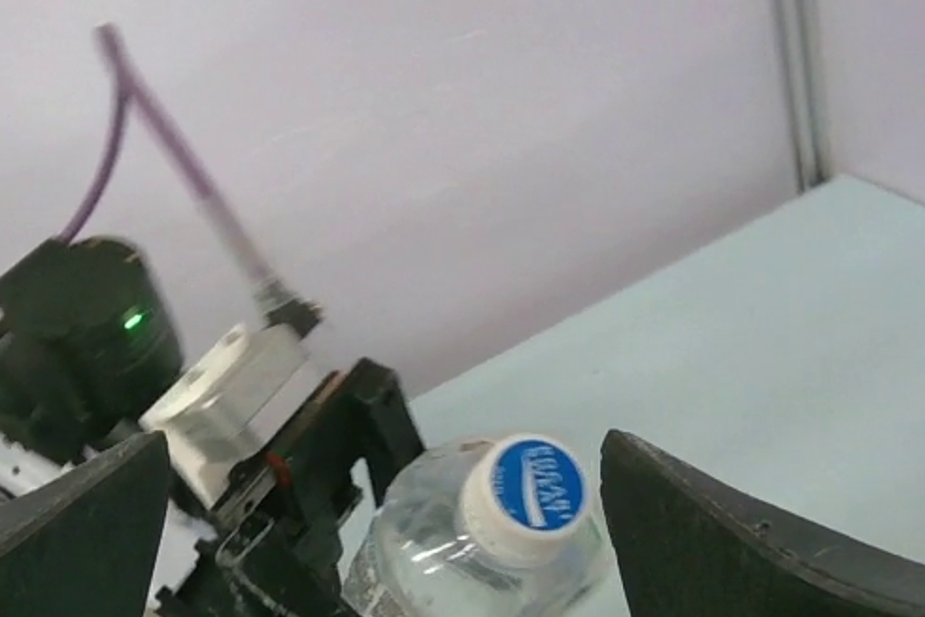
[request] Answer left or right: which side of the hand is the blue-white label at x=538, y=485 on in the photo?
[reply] Right
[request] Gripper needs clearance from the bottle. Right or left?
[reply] Left
